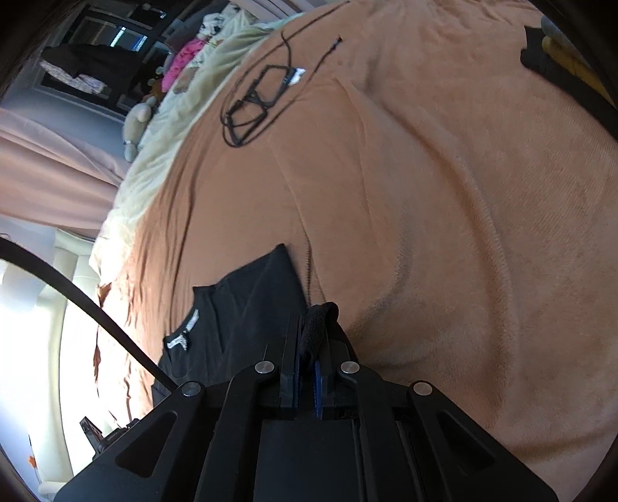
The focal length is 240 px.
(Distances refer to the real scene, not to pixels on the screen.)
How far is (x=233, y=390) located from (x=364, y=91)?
0.26 meters

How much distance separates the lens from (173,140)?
0.68 meters

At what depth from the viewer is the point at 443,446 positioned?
0.137 feet

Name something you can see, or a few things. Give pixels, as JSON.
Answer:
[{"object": "coiled black cable", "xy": [259, 100]}]

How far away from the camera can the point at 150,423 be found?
0.05 meters

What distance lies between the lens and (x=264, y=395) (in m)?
0.07

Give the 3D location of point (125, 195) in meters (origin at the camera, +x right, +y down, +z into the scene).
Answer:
(-0.749, -0.271, 0.802)

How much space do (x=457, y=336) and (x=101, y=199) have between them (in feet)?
5.57

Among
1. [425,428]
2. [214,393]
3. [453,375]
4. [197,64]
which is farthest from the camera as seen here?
[197,64]

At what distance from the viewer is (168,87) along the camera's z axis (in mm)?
896

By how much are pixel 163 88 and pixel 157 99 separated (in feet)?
0.23

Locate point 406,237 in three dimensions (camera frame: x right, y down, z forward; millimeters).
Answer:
(67, -15, 150)

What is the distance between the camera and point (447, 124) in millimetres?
141

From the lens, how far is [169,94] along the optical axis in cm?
86.0

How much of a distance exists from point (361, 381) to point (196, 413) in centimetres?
5.3

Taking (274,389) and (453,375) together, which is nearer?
(274,389)

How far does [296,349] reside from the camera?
9.3cm

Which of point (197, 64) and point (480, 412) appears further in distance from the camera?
point (197, 64)
